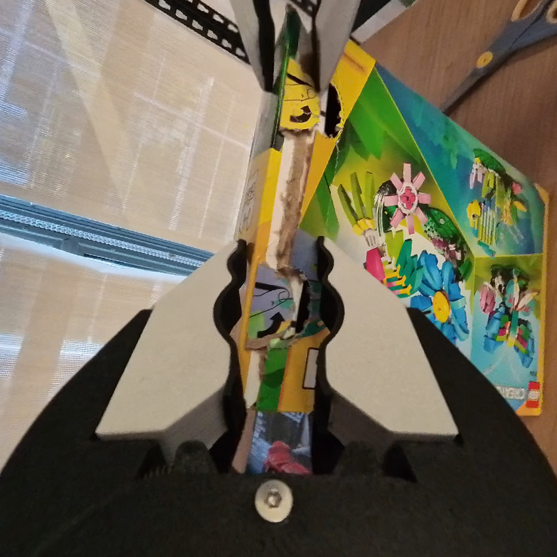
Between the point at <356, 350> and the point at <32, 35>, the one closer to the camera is the point at <356, 350>.
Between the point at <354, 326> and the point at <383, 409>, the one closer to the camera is the point at <383, 409>.
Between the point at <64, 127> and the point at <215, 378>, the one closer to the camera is the point at <215, 378>.
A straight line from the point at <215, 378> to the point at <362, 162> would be 0.142 m long.
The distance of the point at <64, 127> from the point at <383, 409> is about 0.637 m.
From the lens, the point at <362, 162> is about 0.172 m away.
